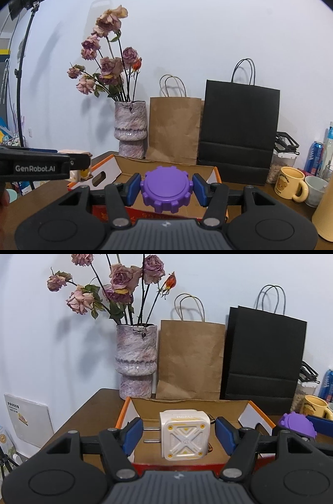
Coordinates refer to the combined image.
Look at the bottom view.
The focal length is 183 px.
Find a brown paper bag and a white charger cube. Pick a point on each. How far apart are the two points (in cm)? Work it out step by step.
Brown paper bag: pixel (190, 361), depth ≈ 56.6 cm
White charger cube: pixel (184, 439), depth ≈ 13.9 cm
Offset in the image plane ≈ 9.9 cm
Depth offset = 56.6 − 13.9 = 42.7 cm
Straight-line distance = √(offset in the image plane² + depth offset²) = √(9.9² + 42.7²) = 43.8 cm
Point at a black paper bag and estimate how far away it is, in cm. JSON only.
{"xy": [265, 363], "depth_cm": 51.4}
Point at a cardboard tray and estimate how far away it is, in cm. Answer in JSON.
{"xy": [254, 416], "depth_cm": 43.9}
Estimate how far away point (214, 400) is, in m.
0.47
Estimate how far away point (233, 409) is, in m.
0.48
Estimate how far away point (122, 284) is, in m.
0.37
